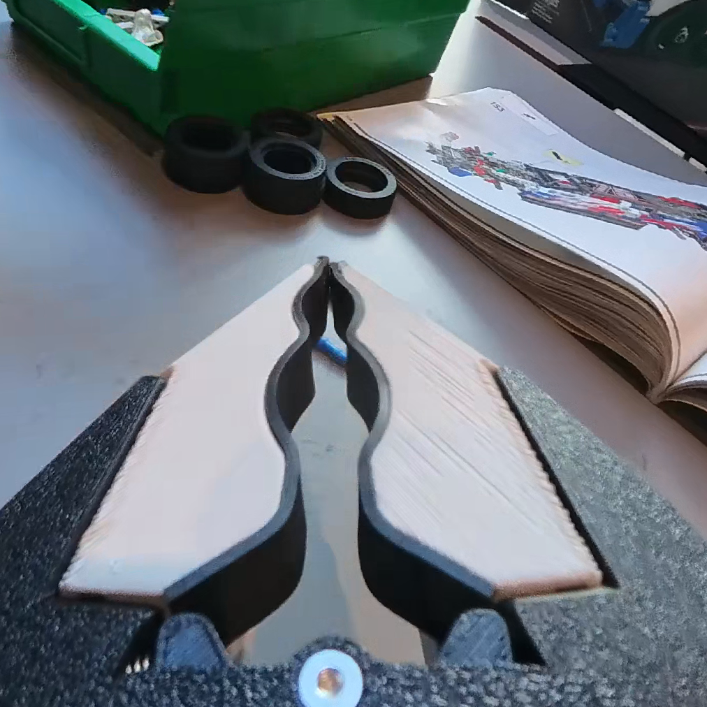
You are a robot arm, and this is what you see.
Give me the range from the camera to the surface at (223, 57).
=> 28.4cm.
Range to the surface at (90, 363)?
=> 20.9cm.
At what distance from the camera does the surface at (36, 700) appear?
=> 5.5cm.
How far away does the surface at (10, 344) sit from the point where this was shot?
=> 20.6cm.
